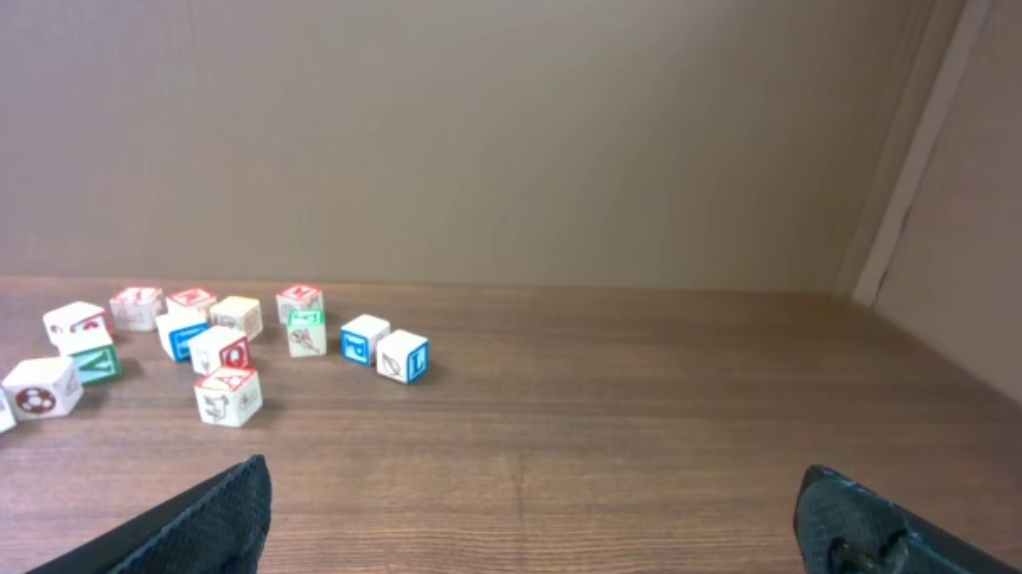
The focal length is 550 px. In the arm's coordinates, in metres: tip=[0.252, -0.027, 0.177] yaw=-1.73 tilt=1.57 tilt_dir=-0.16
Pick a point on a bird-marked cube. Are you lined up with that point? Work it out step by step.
Bird-marked cube: pixel (401, 349)
Spot straight below the gripper: below the picture
Error right in the picture ≈ -0.095 m
Error up in the picture ≈ 0.314 m
Picture right, in the arm's axes = (cos(yaw), sin(yaw)) = (cos(-1.73), sin(-1.73)) = (-0.159, -0.987)
Picture up, in the arm's axes = (-sin(yaw), cos(yaw)) = (0.987, -0.159)
Move = error right * picture right + error up * picture up = -0.095 * (-0.159, -0.987) + 0.314 * (0.987, -0.159) = (0.325, 0.044) m
Target = tip + move = (0.252, -0.027) + (0.325, 0.044) = (0.577, 0.017) m
Length of the move = sqrt(0.325^2 + 0.044^2) = 0.328 m
Lined up (within 0.02 m)? 0.328 >= 0.02, so no
